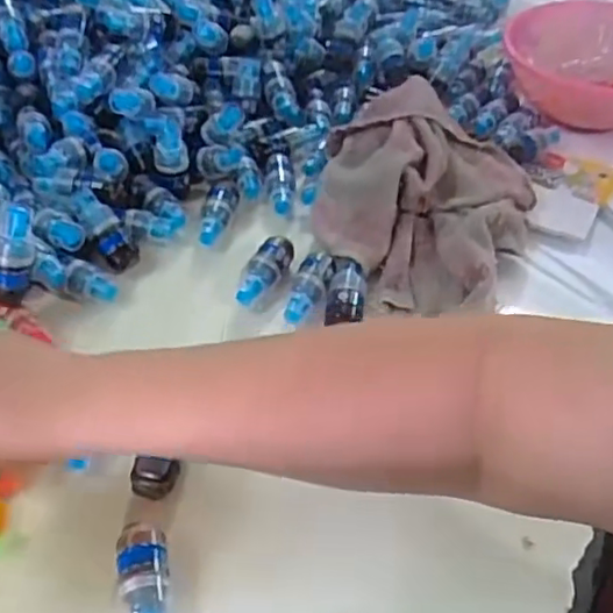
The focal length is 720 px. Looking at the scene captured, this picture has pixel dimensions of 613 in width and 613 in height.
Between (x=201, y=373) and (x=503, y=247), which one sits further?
(x=503, y=247)

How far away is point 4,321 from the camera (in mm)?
543

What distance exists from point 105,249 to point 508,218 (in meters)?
0.348

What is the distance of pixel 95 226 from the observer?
0.612 metres

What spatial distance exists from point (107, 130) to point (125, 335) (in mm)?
241

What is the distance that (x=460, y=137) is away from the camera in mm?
696

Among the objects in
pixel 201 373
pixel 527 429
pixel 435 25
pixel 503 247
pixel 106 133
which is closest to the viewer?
pixel 527 429

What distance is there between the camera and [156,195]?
66.7 cm

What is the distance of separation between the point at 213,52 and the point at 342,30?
0.151 metres

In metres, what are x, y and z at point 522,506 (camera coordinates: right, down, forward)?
(0.108, 0.100, 0.363)

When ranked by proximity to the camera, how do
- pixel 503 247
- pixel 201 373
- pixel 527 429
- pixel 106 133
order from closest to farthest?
pixel 527 429 < pixel 201 373 < pixel 503 247 < pixel 106 133

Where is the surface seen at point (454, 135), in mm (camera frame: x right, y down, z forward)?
(142, -165, 692)

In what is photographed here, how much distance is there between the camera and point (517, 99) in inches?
31.19

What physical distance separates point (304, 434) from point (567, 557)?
216mm

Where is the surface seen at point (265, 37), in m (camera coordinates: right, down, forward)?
(-0.046, -0.307, 0.816)

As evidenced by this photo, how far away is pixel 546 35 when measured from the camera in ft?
2.791

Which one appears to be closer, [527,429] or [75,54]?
[527,429]

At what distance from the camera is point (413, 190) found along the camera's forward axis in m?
0.638

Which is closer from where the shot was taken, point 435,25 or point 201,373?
point 201,373

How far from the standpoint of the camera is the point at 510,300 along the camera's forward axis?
2.048 ft

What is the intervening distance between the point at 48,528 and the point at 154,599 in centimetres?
9.2

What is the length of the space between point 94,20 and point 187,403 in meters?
0.565

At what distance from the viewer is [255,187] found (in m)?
0.694
